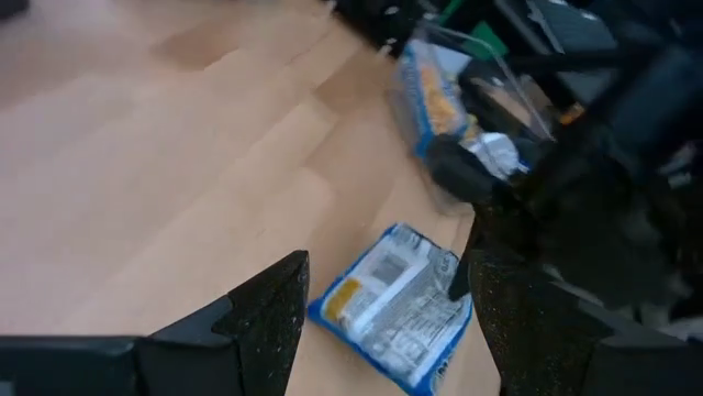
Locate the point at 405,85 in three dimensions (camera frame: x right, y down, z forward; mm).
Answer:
(70, -158, 482)

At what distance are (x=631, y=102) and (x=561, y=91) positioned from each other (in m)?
0.657

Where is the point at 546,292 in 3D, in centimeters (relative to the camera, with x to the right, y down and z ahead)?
(4.2, 2.0, 7.6)

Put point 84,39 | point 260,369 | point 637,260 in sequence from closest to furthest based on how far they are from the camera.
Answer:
point 260,369 → point 637,260 → point 84,39

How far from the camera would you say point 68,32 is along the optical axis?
1.048 feet

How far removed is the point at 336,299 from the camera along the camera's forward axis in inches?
11.15

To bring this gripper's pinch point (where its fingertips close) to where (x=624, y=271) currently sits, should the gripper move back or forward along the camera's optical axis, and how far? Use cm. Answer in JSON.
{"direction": "forward", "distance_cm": 7.8}

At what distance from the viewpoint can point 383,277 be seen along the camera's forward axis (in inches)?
11.80

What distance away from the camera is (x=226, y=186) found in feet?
1.055

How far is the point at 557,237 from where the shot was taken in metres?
0.210

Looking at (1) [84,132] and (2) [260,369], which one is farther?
(1) [84,132]

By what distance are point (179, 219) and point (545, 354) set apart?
0.281 meters

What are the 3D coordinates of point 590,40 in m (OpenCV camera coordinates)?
(0.581, -0.397, 0.866)

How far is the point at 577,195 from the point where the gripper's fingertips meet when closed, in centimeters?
15.6

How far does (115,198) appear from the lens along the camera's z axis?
0.269 m

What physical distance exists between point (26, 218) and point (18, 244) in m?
0.019

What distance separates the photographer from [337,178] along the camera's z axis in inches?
15.49

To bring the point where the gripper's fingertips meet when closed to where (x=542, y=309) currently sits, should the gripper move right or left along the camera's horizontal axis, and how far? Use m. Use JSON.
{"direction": "right", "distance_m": 0.027}

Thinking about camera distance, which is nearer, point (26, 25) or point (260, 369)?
point (260, 369)

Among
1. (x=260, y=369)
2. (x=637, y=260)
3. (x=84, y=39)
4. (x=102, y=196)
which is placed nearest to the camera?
(x=260, y=369)

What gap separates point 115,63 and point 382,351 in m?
0.349

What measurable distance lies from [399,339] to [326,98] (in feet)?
0.998

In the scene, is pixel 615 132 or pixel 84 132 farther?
pixel 84 132

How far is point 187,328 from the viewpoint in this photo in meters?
0.061

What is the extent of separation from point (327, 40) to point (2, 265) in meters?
0.443

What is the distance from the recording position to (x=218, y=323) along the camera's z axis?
0.204 ft

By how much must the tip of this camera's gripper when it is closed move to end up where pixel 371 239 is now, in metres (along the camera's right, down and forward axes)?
(0.008, 0.021, 0.266)
